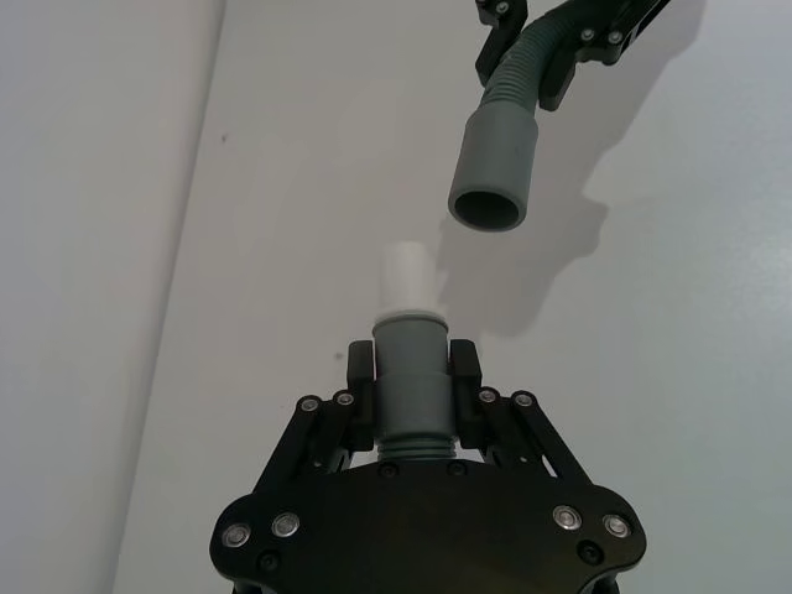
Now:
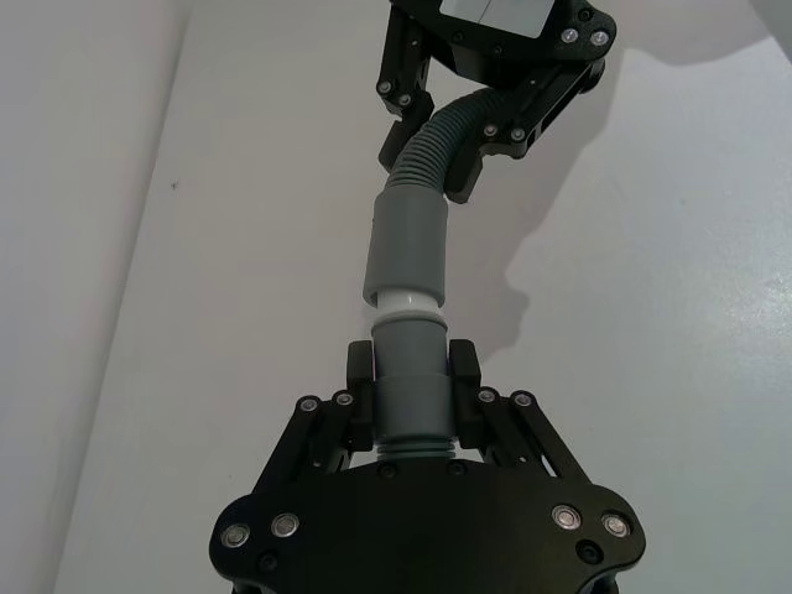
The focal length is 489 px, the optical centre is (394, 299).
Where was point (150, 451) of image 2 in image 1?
[218, 374]
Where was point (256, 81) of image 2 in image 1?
[307, 28]
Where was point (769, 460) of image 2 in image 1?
out of view
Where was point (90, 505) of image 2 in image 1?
[168, 419]
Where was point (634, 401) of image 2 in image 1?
[680, 336]
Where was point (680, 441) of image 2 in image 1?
[725, 373]
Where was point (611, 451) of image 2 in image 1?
[655, 381]
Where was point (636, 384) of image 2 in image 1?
[684, 319]
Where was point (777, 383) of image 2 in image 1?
out of view
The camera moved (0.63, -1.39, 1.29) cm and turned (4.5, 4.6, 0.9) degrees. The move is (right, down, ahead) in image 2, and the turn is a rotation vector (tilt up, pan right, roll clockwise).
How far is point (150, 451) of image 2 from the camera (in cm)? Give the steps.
Match in image 1: (218, 374)
Lens distortion: small
Without the rotation = (218, 374) rotated by (-4.5, -4.6, -0.9) degrees = (171, 420)
Shift in y = 420 - 451 = -31 px
Pixels from centre = 420 - 299 = 121 px
Depth = (focal length * move down - pixels from centre * move ahead) / shift = (489 * (-1.39) - 121 * 1.29) / (-31) = (-679.71 - 156.09) / (-31) = -835.8 / (-31) = 27.0 cm
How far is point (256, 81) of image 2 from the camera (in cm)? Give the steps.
Match in image 1: (307, 28)
Lens distortion: small
Without the rotation = (307, 28) rotated by (-4.5, -4.6, -0.9) degrees = (266, 74)
Shift in x = 266 - 256 = 10 px
Pixels from centre = 266 - 394 = -128 px
Depth = (focal length * move right - pixels from centre * move ahead) / shift = (489 * 0.63 - (-128) * 1.29) / 10 = (308.07 - (-165.12)) / 10 = 473.19 / 10 = 47.3 cm
